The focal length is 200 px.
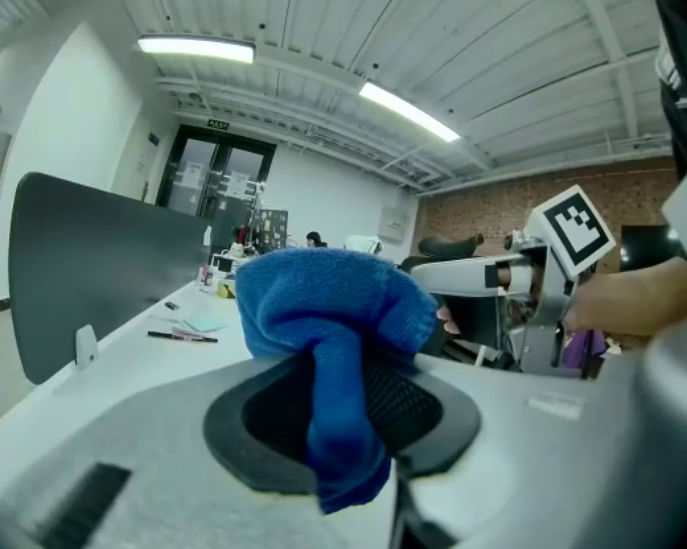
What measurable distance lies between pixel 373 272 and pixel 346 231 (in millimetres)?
3796

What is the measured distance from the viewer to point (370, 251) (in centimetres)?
195.8

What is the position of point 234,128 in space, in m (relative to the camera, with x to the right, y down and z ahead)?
(-2.003, -2.659, 2.767)

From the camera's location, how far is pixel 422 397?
0.07 meters

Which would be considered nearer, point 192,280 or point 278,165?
point 192,280

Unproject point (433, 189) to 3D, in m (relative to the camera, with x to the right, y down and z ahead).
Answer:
(1.845, -1.675, 3.605)

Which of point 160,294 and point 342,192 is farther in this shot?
point 342,192

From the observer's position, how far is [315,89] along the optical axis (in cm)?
182.1

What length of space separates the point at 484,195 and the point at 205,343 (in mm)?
3629

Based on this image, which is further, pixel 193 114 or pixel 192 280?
pixel 193 114

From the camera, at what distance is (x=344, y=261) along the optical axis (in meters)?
0.09

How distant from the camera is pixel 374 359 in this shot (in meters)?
0.09

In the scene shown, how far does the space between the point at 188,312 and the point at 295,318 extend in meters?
0.52

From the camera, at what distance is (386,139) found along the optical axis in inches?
100.04

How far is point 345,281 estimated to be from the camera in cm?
9.1

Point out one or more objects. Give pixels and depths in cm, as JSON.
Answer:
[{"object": "blue cloth", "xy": [326, 301], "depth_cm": 9.1}]

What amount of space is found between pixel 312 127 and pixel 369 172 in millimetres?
1575

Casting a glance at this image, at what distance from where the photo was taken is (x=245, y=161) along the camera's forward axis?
300.4cm
